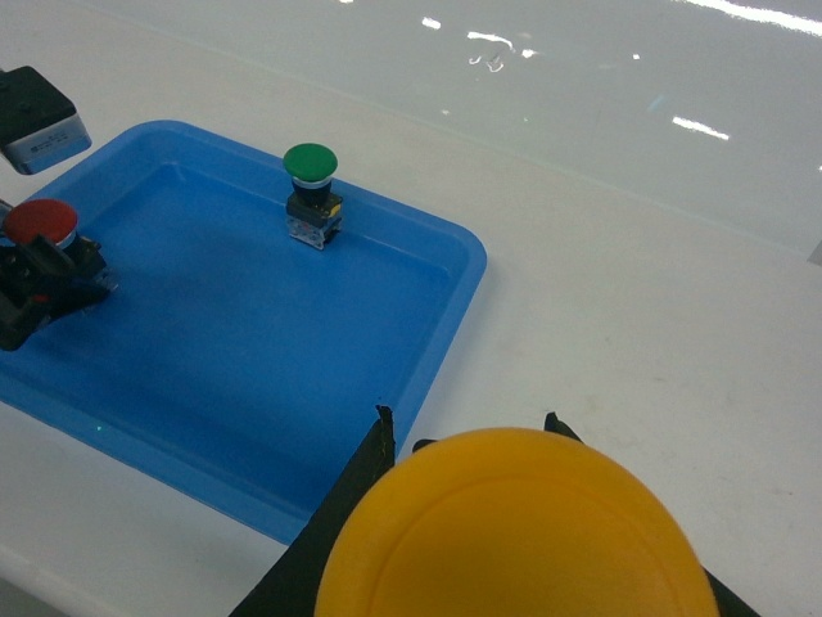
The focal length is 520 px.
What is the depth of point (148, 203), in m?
0.426
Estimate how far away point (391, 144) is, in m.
0.521
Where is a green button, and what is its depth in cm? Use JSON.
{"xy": [311, 179], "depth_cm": 35.9}
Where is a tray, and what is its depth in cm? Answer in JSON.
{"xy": [257, 348], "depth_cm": 35.3}
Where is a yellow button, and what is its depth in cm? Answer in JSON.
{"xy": [514, 535], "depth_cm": 6.5}
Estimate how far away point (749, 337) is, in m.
0.423
